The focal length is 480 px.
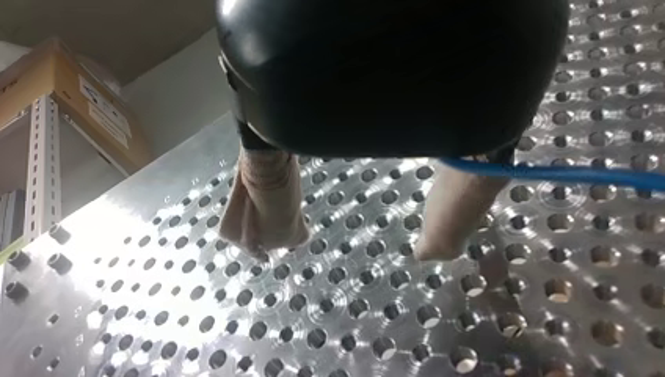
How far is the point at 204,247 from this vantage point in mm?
248

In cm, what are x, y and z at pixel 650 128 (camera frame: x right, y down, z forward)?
(12.4, -3.0, 19.0)

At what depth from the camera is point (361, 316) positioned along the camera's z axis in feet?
0.610

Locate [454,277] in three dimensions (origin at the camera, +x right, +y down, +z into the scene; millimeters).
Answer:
(44, 28, 181)

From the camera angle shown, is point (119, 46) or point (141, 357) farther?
point (119, 46)

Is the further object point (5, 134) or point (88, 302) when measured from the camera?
point (5, 134)

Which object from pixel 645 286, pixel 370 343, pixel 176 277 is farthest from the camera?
pixel 176 277

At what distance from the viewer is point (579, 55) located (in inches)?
9.14

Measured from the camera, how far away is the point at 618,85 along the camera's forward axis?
21.0 cm

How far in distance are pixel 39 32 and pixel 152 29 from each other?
0.450 m

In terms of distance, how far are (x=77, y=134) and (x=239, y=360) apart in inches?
52.34

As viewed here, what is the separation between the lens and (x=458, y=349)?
163 millimetres

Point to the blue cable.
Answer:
[565, 173]

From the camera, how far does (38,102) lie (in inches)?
47.25

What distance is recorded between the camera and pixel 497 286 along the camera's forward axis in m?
0.172

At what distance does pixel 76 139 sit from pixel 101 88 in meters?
0.407

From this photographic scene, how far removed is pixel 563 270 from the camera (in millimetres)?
166
